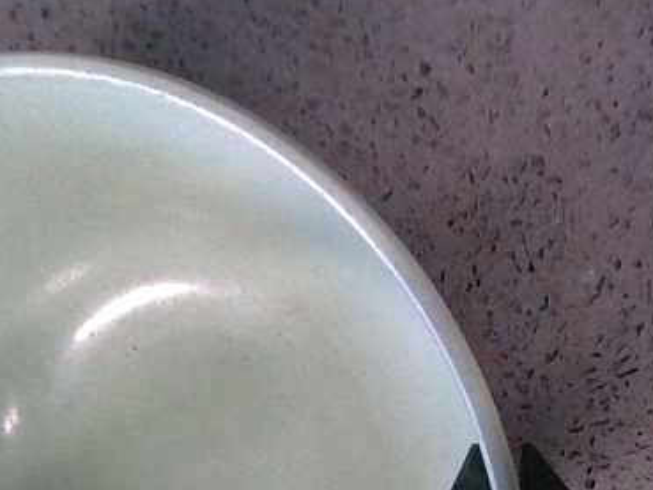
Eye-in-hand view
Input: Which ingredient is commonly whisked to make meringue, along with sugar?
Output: Egg whites
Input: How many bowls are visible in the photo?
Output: One bowl
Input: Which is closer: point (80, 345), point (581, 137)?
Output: point (581, 137)
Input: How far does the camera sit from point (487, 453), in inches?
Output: 3.1
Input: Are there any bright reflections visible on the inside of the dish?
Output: Yes, there are bright, glossy highlights on the left side of its interior.
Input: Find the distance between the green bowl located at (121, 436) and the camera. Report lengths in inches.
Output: 5.7
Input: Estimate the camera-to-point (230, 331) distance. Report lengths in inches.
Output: 5.4
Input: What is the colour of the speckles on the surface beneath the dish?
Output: Dark grey to black
